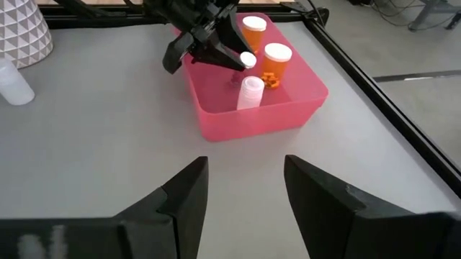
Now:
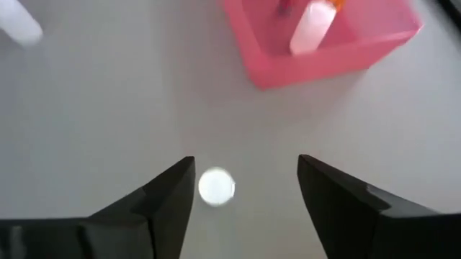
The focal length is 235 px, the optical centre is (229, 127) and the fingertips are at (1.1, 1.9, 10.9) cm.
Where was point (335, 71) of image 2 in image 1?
[273, 126]
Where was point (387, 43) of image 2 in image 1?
[310, 104]
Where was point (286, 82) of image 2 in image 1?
[231, 133]
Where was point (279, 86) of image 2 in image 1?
[226, 138]
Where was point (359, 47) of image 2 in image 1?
[289, 106]
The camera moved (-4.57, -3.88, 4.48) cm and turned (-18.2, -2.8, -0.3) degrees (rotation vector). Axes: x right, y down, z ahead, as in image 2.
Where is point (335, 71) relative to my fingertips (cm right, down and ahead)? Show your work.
In image 1: (273, 126)
Lens distortion: small
Corrected for the turn = (273, 126) rotated by (18.2, 2.8, 0.3) degrees = (288, 48)
Disparity in x = 288 - 335 = -47 px
Pixels from centre = 288 - 229 = 59 px
Depth = (focal length * move right - pixels from centre * move ahead) / disparity = (235 * (-4.57) - 59 * 4.48) / (-47) = (-1073.95 - 264.32) / (-47) = -1338.27 / (-47) = 28.5 cm
Right of the camera = (x - centre x) * depth / focal length = (335 - 229) * 28.5 / 235 = 12.9 cm
Down from the camera = (y - centre y) * depth / focal length = (71 - 127) * 28.5 / 235 = -6.8 cm
Offset = (right, down, depth) - fingertips = (12.9, -6.8, 28.5) - (1.1, 1.9, 10.9) = (11.8, -8.7, 17.6) cm
Between the fingers? no
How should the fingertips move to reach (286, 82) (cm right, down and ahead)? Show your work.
In image 1: (231, 133)
Lens distortion: small
Corrected for the turn = (231, 133) rotated by (18.2, 2.8, 0.3) degrees = (243, 56)
Disparity in x = 243 - 286 = -43 px
Pixels from centre = 243 - 229 = 14 px
Depth = (focal length * move right - pixels from centre * move ahead) / disparity = (235 * (-4.57) - 14 * 4.48) / (-43) = (-1073.95 - 62.72) / (-43) = -1136.67 / (-43) = 26.4 cm
Right of the camera = (x - centre x) * depth / focal length = (286 - 229) * 26.4 / 235 = 6.4 cm
Down from the camera = (y - centre y) * depth / focal length = (82 - 127) * 26.4 / 235 = -5.1 cm
Offset = (right, down, depth) - fingertips = (6.4, -5.1, 26.4) - (1.1, 1.9, 10.9) = (5.3, -7.0, 15.5) cm
Between the fingers? no
